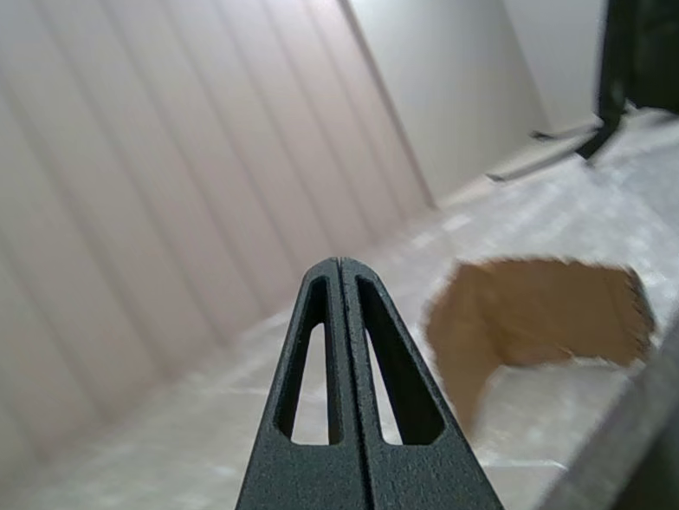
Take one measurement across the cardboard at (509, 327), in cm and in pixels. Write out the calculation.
True size ≈ 9.5 cm
Endpoints: (435, 357), (637, 277)
Size in the image = √((637 − 435)² + (357 − 277)²) = 217 px
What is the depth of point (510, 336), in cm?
30.2
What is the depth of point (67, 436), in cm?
55.2
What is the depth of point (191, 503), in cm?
36.1
